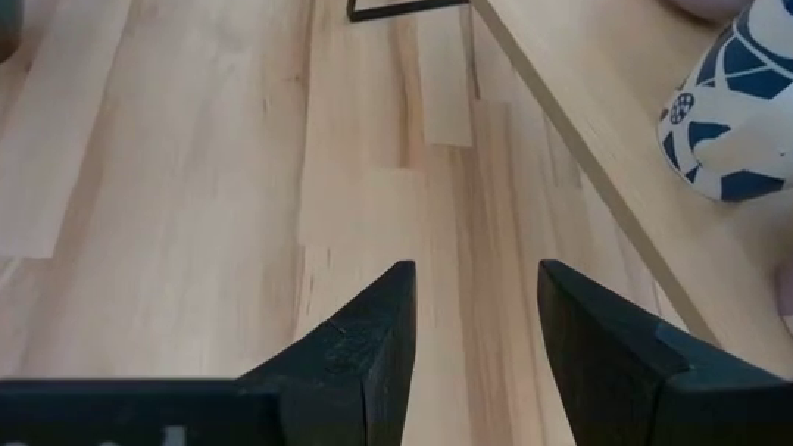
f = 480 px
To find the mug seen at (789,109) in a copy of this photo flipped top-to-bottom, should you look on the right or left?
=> Right
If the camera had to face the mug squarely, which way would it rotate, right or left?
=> Right
